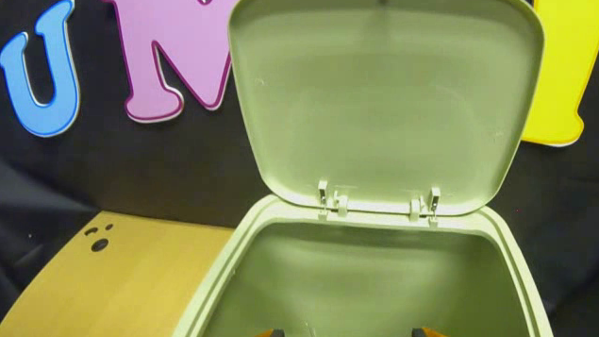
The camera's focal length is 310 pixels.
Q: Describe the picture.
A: A pale green bin-like container stands open in front of a black backdrop with colourful letters, beside a tan surface with dark marks.
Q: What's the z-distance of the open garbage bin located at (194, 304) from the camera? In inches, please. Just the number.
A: 6.1
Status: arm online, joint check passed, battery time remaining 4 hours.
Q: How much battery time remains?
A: There are 4 hours of battery time remaining.
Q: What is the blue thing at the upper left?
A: It is a blue letter U on the black backdrop.
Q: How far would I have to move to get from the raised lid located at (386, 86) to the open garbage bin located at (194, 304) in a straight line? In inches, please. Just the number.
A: 7.3
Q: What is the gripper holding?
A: Nothing visible
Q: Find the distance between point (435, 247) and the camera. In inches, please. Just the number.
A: 9.3
